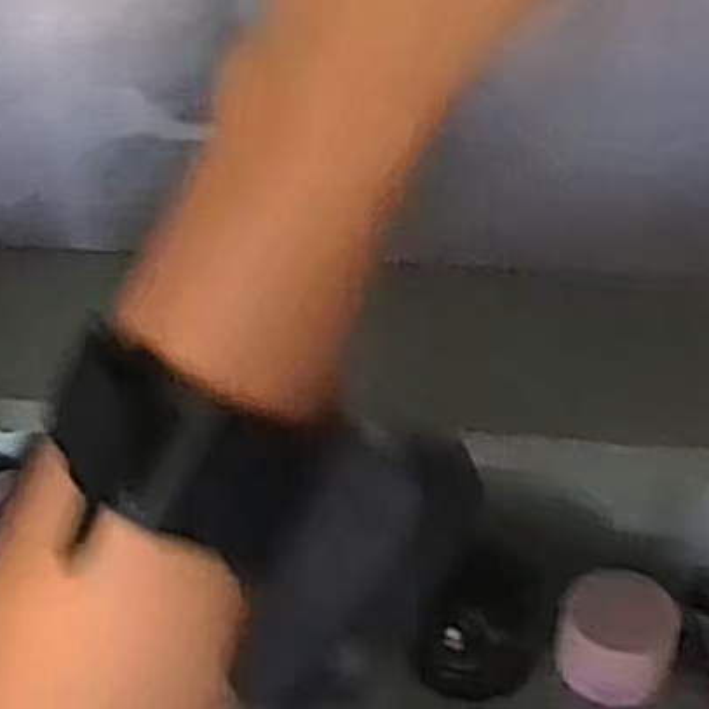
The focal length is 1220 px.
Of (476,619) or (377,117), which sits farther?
(476,619)

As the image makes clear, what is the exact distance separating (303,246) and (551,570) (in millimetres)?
356

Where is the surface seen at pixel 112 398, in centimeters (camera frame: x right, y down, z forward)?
(-5.2, 0.9, 26.0)

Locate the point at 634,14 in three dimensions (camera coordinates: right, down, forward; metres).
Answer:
(0.102, -0.125, 0.471)

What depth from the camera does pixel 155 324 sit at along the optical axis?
266 mm

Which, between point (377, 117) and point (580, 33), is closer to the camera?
point (377, 117)

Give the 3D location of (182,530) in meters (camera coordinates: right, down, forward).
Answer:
(-0.038, 0.039, 0.266)

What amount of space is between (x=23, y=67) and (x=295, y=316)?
0.29 meters

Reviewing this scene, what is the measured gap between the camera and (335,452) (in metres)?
0.25

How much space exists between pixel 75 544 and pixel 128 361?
0.05 metres

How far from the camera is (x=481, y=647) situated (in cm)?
56.2

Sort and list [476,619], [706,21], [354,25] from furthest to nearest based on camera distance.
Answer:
[476,619]
[706,21]
[354,25]

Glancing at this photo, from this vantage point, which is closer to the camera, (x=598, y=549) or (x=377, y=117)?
(x=377, y=117)

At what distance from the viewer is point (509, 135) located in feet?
1.65

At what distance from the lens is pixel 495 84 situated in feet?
1.62

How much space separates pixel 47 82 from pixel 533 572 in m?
0.30

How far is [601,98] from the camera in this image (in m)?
0.49

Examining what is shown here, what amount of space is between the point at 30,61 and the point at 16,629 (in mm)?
298

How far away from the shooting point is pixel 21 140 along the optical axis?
1.716 feet

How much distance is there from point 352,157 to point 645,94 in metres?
0.26

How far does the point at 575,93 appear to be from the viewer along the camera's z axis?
49.1 centimetres

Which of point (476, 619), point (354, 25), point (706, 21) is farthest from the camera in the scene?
point (476, 619)

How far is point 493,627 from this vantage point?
22.12 inches
